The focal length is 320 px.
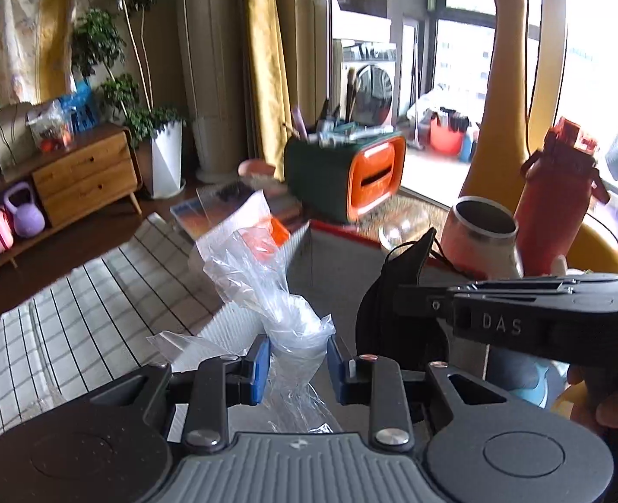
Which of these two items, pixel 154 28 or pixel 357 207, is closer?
pixel 357 207

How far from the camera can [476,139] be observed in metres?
2.198

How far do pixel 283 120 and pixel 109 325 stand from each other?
4.654 ft

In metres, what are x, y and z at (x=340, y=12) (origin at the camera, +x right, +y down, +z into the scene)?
(0.180, -1.301, 1.406)

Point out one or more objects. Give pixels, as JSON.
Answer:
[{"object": "crumpled clear plastic bag", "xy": [274, 305]}]

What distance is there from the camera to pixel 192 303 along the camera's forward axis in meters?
0.403

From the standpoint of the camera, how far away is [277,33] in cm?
130.7

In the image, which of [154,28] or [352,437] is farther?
[154,28]

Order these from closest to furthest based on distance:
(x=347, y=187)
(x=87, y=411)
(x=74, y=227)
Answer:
(x=87, y=411), (x=347, y=187), (x=74, y=227)

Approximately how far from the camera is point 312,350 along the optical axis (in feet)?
0.481

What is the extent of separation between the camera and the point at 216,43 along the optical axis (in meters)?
1.312

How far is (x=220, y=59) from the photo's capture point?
4.492ft

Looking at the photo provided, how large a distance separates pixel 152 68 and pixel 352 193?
1.510m

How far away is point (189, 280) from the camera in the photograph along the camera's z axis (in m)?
0.434

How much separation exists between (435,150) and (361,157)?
2.282 m

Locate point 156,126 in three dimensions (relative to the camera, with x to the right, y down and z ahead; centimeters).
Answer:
(-74.0, -62.2, 138.1)

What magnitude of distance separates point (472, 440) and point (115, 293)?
0.492 meters

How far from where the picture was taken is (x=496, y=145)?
83.9 cm
